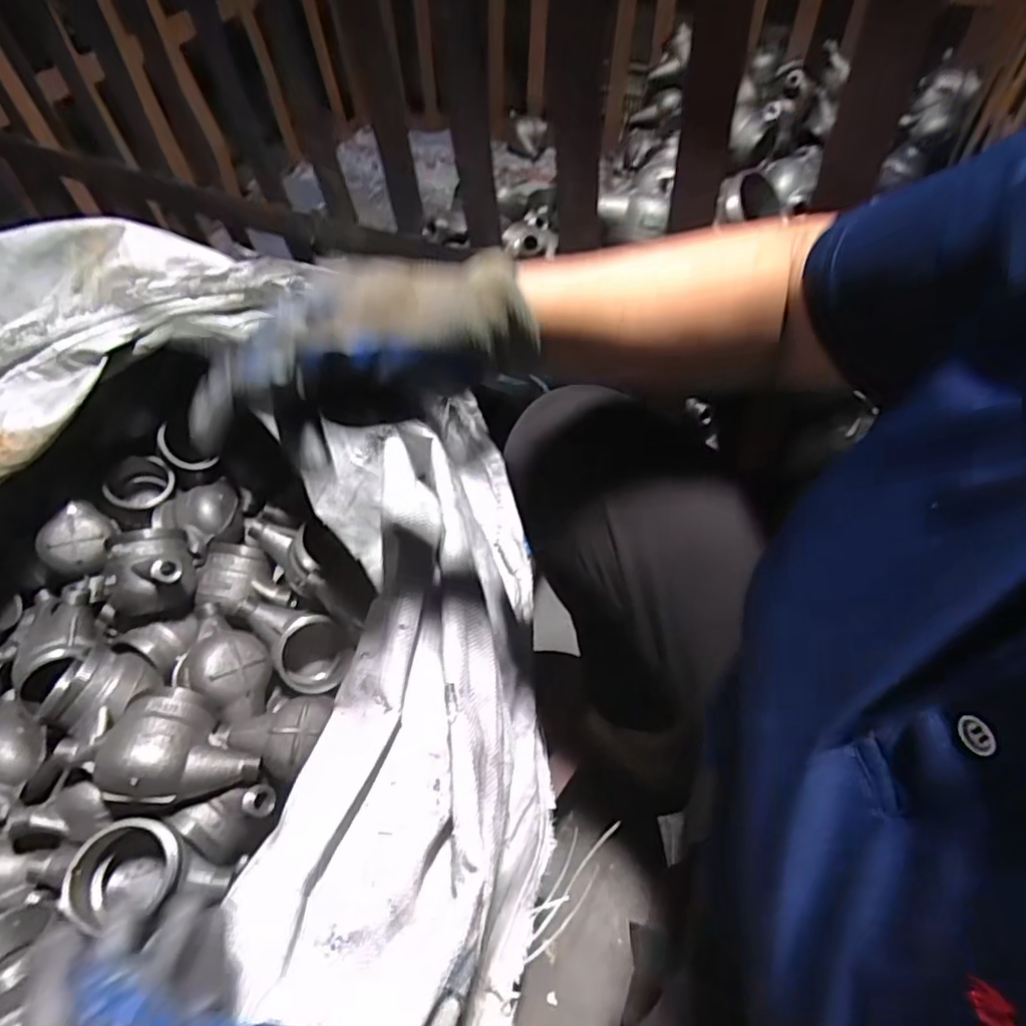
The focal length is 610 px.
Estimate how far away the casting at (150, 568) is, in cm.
63.6
